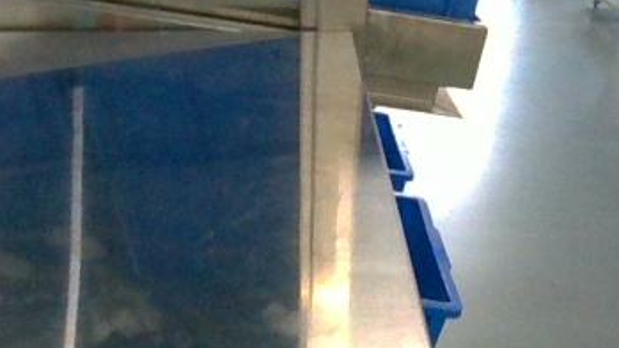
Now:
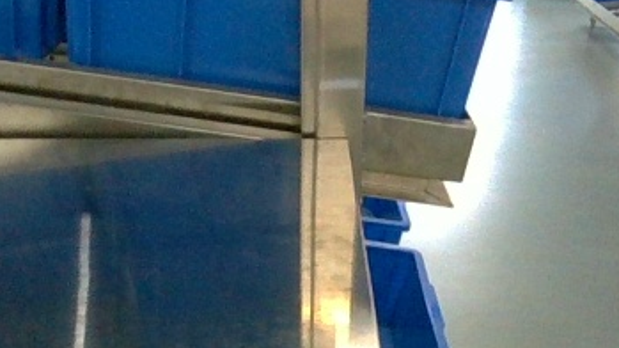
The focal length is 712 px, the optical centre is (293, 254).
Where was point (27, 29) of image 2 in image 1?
out of view
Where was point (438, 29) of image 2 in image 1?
out of view
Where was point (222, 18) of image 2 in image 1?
out of view
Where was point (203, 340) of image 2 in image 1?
[190, 183]
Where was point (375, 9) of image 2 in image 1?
out of view
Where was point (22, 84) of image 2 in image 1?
out of view
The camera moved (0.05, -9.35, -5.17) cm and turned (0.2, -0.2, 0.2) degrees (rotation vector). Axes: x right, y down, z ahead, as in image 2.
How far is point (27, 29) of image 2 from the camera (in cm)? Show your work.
Match in image 1: out of view, so can't triangulate
Estimated depth: about 81.9 cm
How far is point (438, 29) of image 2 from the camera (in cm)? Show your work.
Match in image 1: out of view, so can't triangulate
Estimated depth: about 75.9 cm
